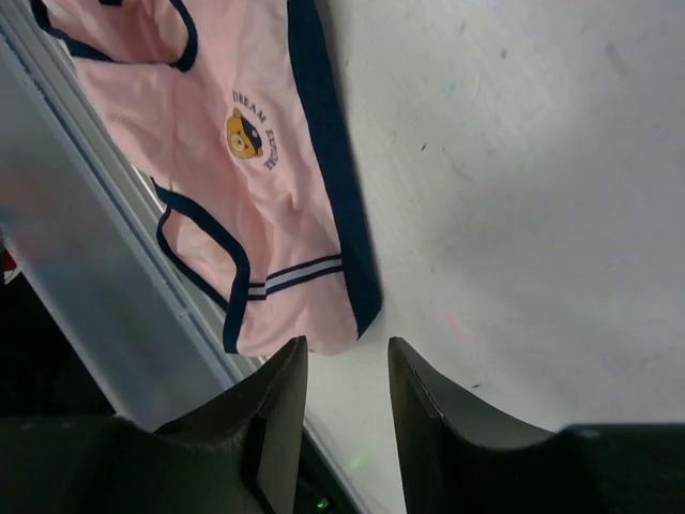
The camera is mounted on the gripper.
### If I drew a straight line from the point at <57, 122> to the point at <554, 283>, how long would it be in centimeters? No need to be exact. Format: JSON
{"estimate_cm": 40}

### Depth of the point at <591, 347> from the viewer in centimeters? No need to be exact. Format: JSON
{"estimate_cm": 15}

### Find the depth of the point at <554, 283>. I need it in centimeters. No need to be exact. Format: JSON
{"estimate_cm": 15}

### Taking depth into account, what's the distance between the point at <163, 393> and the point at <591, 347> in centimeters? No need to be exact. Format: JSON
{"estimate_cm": 50}

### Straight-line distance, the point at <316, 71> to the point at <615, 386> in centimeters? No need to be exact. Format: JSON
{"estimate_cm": 17}

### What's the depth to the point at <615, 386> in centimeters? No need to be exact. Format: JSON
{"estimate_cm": 15}

